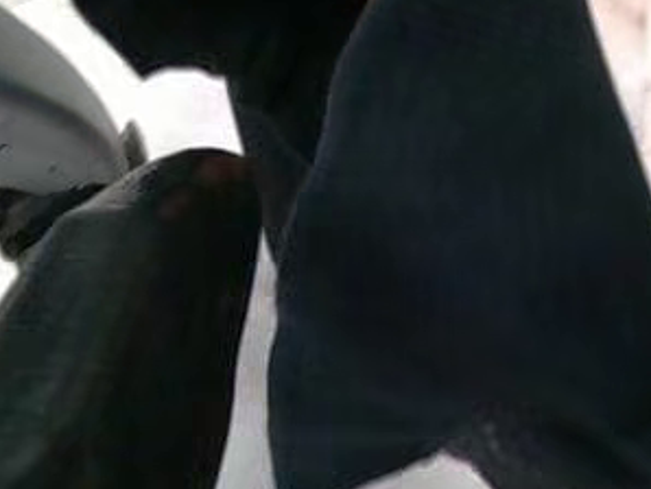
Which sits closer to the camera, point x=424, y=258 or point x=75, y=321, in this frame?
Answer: point x=75, y=321
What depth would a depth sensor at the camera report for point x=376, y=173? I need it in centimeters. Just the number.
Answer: 9.5
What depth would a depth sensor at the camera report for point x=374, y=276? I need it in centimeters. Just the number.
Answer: 10.7
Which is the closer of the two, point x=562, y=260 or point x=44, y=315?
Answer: point x=44, y=315
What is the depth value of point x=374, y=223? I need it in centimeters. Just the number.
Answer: 10.1
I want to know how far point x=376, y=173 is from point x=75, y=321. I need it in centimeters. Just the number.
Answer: 3.9
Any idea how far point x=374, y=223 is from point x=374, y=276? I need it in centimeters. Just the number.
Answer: 0.9
